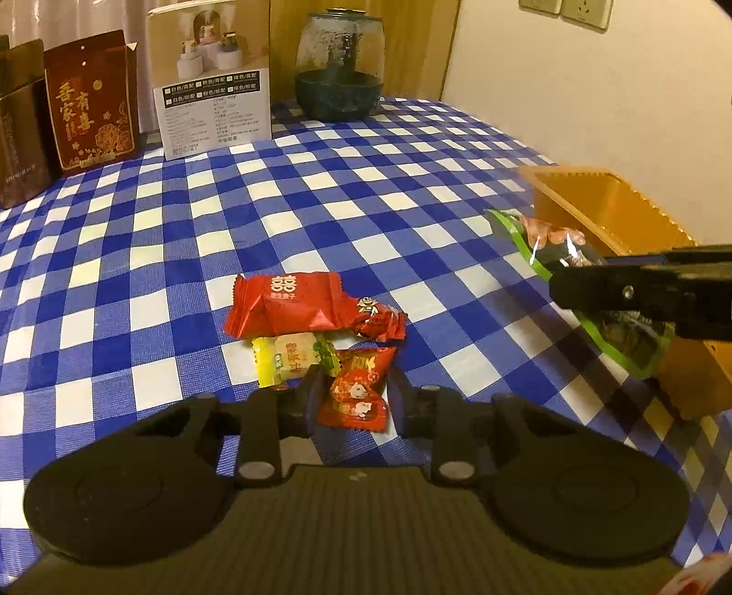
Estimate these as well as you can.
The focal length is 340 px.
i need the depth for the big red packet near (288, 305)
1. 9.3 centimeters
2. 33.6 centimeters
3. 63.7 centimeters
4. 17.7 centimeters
4
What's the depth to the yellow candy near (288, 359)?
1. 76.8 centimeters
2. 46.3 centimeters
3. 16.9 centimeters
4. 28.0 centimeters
3
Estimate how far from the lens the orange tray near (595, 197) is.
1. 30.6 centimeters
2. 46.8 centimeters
1
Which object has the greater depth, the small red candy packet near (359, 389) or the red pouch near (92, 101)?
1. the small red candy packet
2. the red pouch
2
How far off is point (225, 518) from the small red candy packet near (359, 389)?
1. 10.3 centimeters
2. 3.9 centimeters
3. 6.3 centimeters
1
